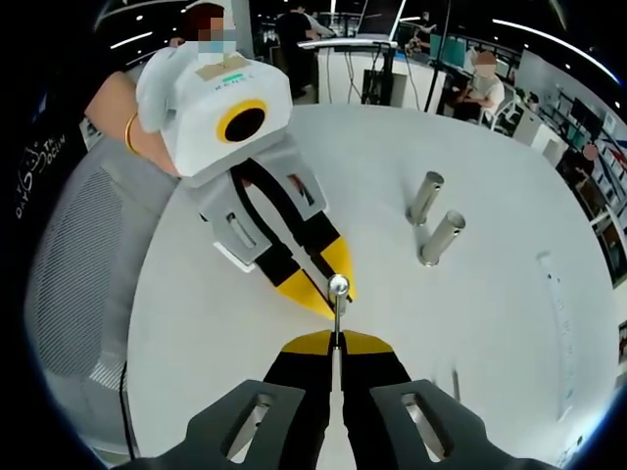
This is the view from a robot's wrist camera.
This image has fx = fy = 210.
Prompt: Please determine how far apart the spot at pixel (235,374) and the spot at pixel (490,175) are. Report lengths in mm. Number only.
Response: 491

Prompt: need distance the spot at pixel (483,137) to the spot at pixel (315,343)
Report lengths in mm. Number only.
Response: 629

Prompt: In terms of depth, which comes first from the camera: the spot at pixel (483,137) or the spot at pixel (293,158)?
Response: spot at pixel (293,158)

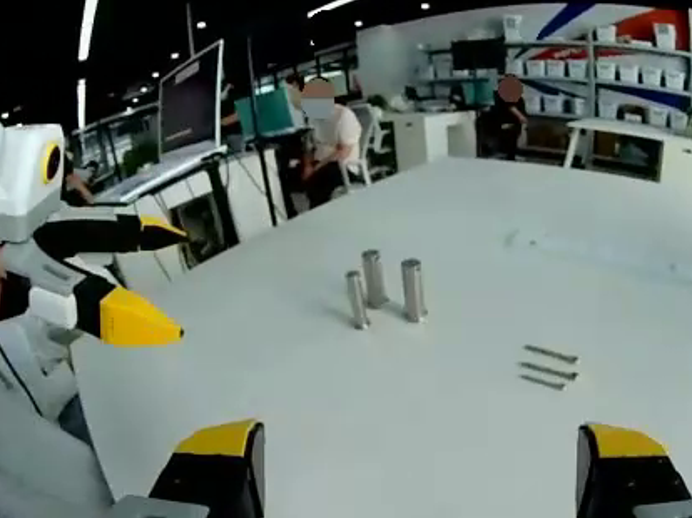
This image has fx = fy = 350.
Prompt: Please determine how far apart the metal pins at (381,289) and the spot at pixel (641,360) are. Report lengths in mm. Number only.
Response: 286

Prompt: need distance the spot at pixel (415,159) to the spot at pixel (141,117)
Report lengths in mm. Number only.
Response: 3709

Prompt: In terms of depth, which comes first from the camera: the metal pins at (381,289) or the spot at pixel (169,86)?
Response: metal pins at (381,289)

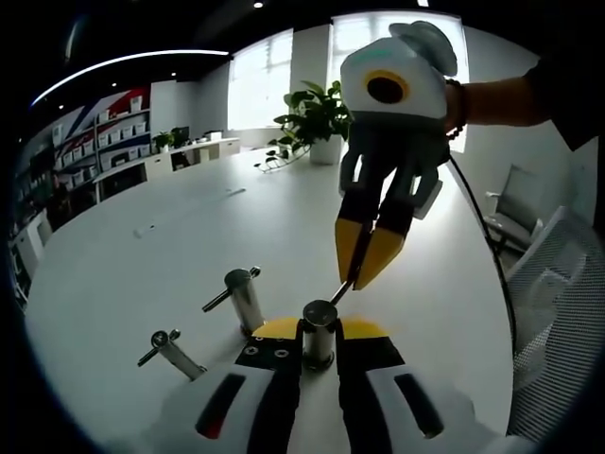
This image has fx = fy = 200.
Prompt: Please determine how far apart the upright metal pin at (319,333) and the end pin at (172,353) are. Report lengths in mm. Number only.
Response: 92

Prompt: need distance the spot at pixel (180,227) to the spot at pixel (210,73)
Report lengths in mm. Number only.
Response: 5581

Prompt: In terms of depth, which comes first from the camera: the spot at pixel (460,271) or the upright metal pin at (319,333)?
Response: upright metal pin at (319,333)

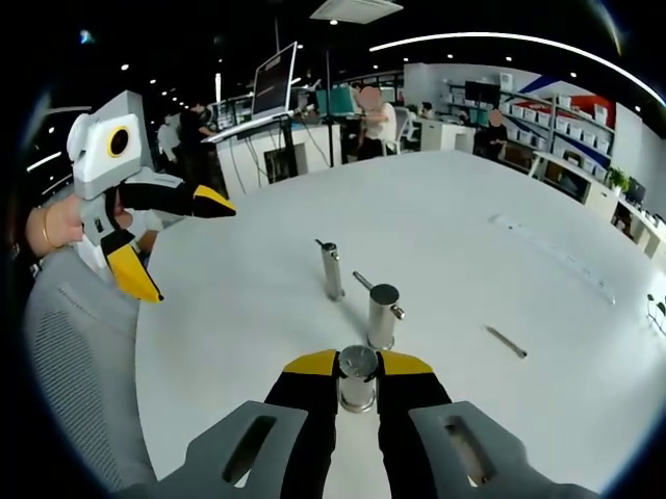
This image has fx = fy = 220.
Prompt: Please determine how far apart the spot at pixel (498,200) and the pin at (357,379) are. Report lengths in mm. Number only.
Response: 511

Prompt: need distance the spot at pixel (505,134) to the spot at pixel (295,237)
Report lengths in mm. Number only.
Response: 4399

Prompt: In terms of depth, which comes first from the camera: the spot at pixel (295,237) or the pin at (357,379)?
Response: pin at (357,379)

